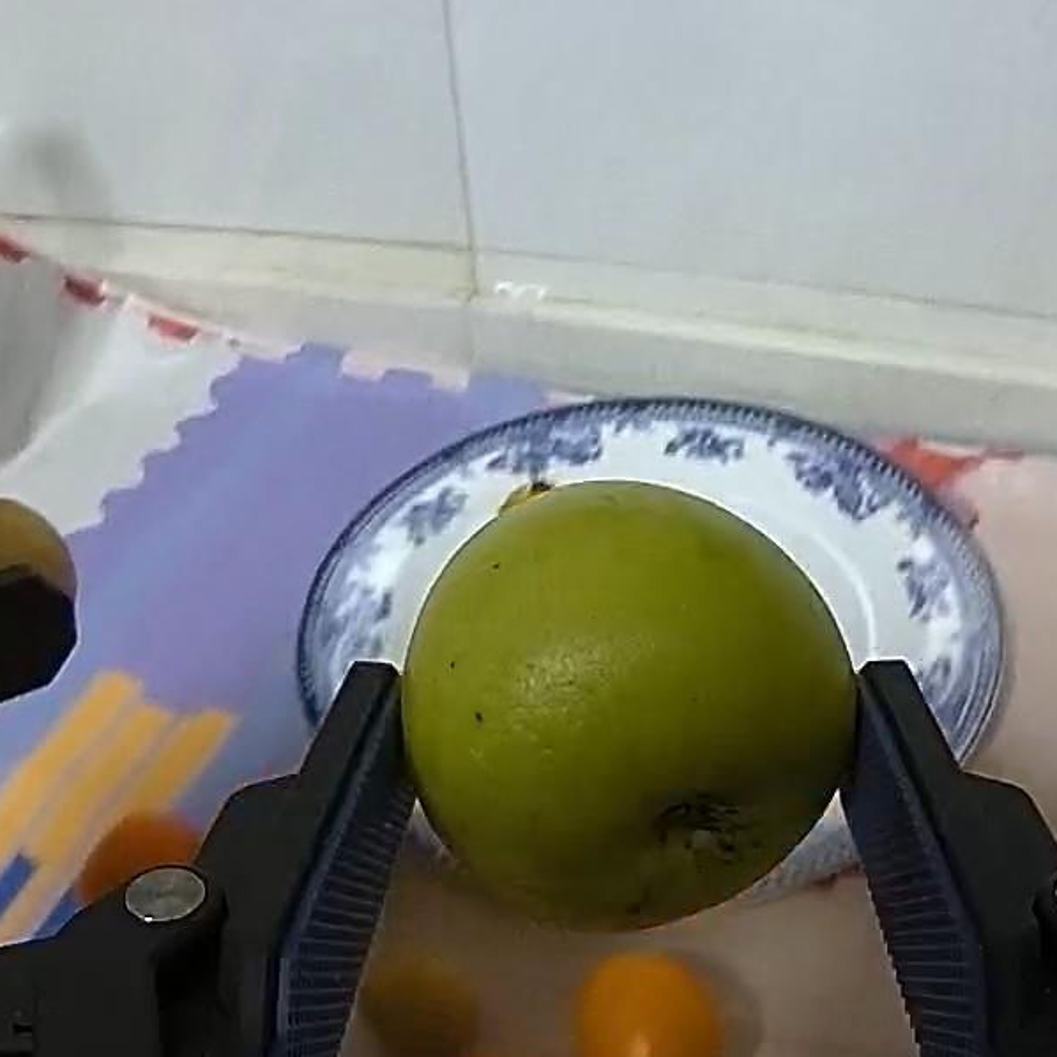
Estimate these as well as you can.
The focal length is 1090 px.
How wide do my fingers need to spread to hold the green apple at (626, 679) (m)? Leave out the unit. 0.045
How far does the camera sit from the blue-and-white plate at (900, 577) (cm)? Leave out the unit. 34.4
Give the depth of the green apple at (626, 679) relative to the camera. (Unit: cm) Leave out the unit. 9.8
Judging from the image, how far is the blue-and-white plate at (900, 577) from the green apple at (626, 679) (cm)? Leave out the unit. 26.4
